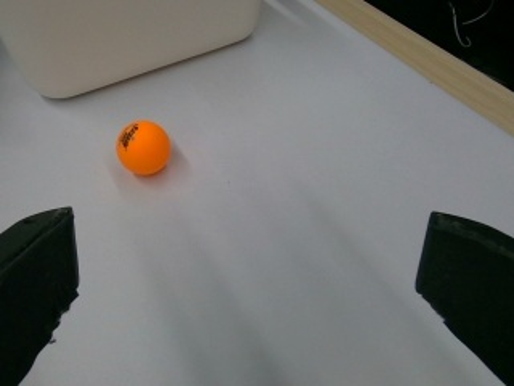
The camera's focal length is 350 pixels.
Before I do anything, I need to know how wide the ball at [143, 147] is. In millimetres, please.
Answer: 39 millimetres.
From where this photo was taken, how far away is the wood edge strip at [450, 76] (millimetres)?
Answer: 363 millimetres.
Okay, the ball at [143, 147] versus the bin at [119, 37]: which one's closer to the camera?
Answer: The ball.
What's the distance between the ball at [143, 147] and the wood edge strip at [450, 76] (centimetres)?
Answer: 33 centimetres.
